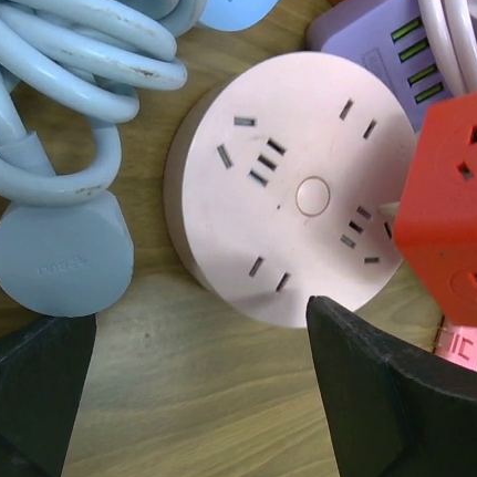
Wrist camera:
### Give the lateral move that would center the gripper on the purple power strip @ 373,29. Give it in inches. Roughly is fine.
That's 3 inches to the right.

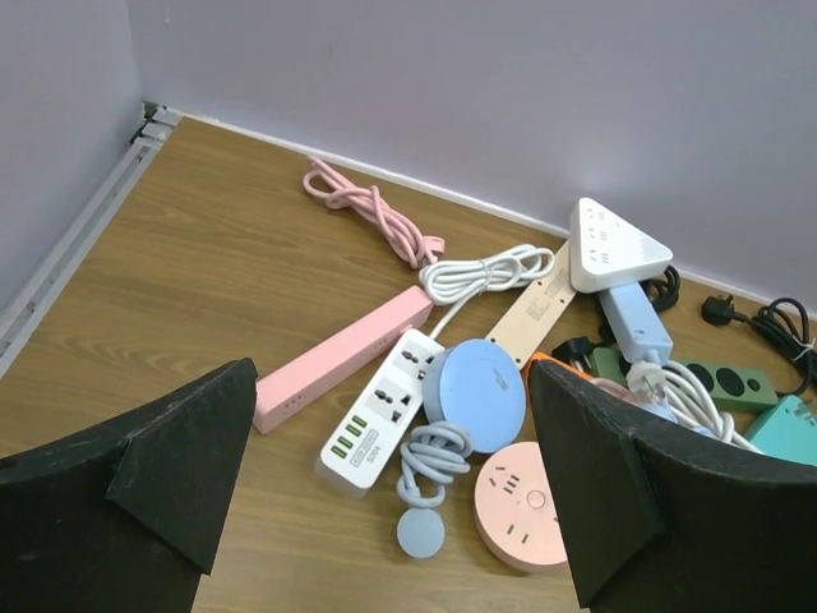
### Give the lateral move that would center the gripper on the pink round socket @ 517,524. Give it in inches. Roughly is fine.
That's 4 inches to the right.

